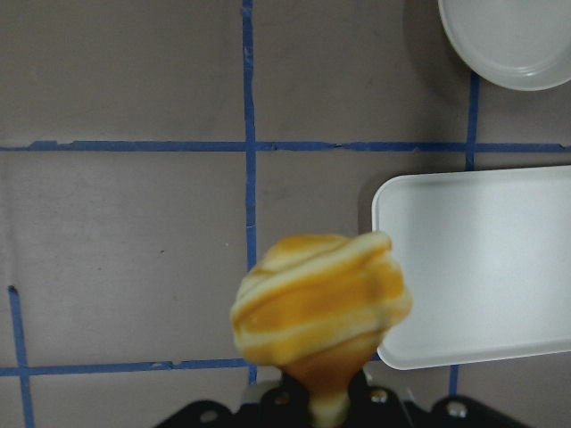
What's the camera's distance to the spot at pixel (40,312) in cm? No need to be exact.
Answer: 43
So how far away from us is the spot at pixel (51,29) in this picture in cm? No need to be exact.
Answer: 39
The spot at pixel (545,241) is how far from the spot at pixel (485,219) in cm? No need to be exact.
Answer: 8
